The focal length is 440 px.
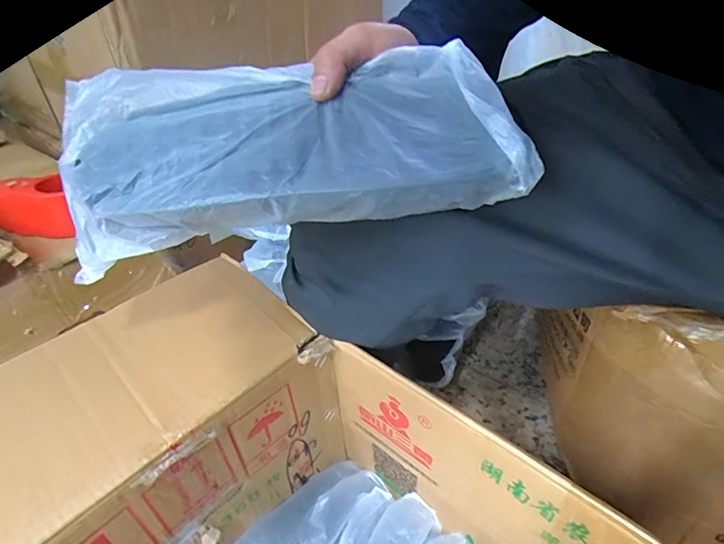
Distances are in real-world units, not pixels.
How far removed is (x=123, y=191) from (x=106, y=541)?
9.45 inches

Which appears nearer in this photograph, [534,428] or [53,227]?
[53,227]

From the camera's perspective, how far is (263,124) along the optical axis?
0.295 m

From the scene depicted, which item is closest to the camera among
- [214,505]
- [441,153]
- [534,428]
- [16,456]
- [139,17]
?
[441,153]

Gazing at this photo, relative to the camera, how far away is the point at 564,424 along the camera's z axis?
1.878 ft

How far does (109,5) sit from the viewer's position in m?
0.540

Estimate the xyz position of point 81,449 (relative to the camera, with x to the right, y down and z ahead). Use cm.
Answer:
(-19.8, 12.5, 30.8)

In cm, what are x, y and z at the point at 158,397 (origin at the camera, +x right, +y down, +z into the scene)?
(-15.7, 9.7, 33.8)

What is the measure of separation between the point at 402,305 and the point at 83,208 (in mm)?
238

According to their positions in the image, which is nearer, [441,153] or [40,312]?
[441,153]

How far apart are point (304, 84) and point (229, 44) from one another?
1.383 ft

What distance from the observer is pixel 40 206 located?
0.538 meters

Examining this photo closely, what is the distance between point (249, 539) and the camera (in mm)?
429

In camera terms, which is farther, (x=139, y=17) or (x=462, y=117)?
(x=139, y=17)

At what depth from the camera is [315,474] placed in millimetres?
493

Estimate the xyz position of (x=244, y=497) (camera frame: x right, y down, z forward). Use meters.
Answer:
(-0.110, 0.210, 0.408)

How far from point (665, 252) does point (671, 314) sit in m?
0.075

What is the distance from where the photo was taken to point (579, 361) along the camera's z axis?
1.748 feet

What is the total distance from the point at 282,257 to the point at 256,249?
0.044 metres

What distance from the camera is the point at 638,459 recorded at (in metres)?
0.464

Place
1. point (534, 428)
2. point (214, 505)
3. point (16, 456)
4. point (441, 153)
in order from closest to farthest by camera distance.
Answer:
point (441, 153) < point (16, 456) < point (214, 505) < point (534, 428)

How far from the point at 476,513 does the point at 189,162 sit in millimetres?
359

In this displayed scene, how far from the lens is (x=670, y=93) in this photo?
31.7cm
